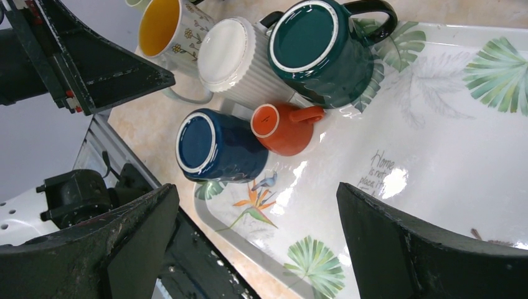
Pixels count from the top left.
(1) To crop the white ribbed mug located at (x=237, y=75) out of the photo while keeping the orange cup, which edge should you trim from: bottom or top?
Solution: top
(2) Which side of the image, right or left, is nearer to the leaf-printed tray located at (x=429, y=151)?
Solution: right
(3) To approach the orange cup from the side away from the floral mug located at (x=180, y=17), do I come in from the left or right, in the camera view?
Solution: right
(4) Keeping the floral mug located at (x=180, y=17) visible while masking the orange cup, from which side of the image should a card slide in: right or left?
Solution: right
